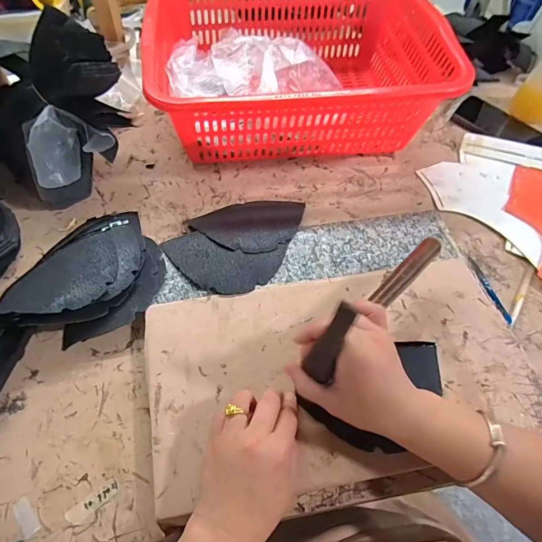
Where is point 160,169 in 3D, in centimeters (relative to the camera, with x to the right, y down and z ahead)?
(-17.0, -15.4, 56.8)

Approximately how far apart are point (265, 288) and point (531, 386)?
0.291m

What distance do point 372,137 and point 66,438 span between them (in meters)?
0.552

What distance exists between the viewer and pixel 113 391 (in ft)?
1.242

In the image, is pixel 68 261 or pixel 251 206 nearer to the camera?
pixel 68 261

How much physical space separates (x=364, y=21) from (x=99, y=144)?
51.9cm

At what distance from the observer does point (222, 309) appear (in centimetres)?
42.1

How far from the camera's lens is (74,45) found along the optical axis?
17.27 inches

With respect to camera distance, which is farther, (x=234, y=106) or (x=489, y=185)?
(x=489, y=185)

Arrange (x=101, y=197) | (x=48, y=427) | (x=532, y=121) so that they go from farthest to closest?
(x=532, y=121) → (x=101, y=197) → (x=48, y=427)

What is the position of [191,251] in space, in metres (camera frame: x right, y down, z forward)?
(-0.101, -0.024, 0.461)

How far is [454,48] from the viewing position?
0.535 meters

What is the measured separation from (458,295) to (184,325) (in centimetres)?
32.0

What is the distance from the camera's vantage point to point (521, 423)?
0.374 metres

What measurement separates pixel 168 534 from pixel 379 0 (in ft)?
2.654

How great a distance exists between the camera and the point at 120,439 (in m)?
0.352

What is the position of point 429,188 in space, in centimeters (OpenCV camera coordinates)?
(23.3, -12.0, 58.2)

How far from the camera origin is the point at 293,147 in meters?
0.567

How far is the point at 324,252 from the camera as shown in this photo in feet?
1.572

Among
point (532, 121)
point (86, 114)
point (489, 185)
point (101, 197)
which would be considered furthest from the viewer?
point (532, 121)

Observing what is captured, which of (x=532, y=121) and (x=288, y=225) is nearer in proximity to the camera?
(x=288, y=225)

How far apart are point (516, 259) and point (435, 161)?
20.1 cm

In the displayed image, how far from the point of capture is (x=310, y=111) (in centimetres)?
50.3
